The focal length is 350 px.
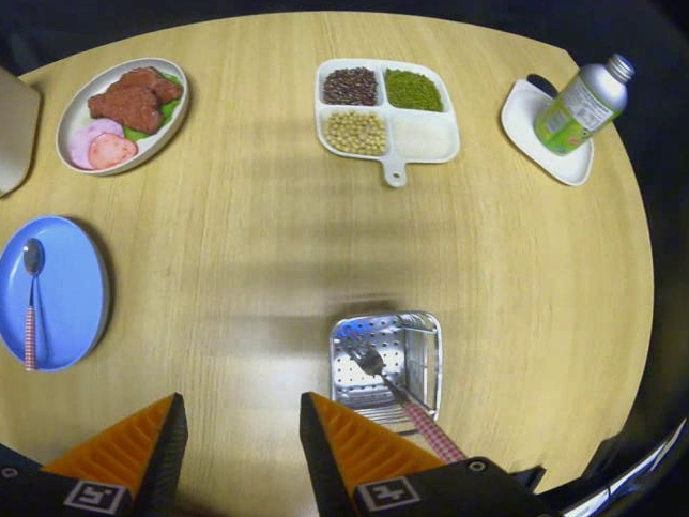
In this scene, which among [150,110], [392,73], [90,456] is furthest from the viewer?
[392,73]

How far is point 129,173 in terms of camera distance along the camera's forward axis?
34.8cm

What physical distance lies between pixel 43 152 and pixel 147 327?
0.359 metres

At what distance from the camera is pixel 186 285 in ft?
1.080

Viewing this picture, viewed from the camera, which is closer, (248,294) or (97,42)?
(248,294)

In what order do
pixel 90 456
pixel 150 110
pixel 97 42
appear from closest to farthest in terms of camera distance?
pixel 90 456 < pixel 150 110 < pixel 97 42

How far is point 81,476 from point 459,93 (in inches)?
19.29

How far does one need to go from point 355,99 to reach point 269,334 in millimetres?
307

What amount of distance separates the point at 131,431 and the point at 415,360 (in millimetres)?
269

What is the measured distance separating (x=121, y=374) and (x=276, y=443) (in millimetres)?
191

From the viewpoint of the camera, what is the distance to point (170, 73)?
1.197 ft

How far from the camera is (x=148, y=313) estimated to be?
322 mm

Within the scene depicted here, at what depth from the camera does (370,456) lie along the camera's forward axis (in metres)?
0.093

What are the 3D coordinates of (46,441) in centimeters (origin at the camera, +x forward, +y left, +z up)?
(27.8, 37.1, -29.5)

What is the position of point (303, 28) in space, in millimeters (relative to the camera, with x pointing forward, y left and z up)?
(403, 29, 379)

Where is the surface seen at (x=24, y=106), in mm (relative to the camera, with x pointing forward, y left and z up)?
(323, 472, 288)

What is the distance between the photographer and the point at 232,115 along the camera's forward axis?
14.39 inches

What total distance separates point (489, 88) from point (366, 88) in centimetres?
17.0

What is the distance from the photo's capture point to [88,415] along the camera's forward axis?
29.4cm

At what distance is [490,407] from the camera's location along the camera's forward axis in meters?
0.321

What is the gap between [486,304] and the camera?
33.6cm

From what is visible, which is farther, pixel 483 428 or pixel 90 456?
pixel 483 428

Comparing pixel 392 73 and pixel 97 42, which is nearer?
pixel 392 73
